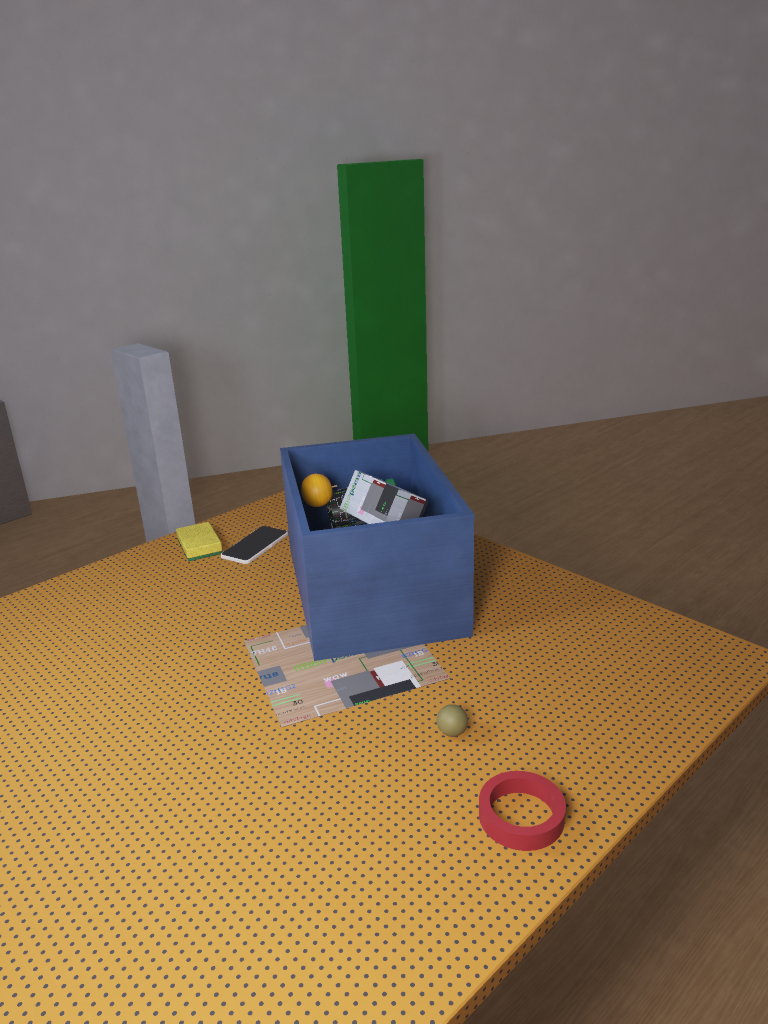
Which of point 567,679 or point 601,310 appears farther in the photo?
point 601,310

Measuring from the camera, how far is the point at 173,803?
0.99 m

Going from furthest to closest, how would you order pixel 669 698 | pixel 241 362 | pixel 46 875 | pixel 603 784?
1. pixel 241 362
2. pixel 669 698
3. pixel 603 784
4. pixel 46 875

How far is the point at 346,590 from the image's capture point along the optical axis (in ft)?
3.96

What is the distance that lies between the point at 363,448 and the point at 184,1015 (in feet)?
3.22

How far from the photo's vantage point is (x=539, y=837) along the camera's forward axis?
0.90 m

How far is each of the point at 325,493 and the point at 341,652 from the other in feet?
0.98

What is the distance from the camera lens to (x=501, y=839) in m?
0.91

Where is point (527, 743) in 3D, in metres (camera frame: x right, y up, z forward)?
(0.192, -0.309, 1.061)

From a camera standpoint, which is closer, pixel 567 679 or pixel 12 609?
pixel 567 679

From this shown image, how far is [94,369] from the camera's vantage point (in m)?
3.59

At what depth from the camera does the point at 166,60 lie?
3.20m

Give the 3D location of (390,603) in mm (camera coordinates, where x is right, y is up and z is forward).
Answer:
(10, -142, 1233)

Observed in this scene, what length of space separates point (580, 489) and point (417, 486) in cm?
226.3

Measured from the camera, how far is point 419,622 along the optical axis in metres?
1.26

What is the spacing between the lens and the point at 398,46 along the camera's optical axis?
134.69 inches

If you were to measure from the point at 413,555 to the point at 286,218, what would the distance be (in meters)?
2.78
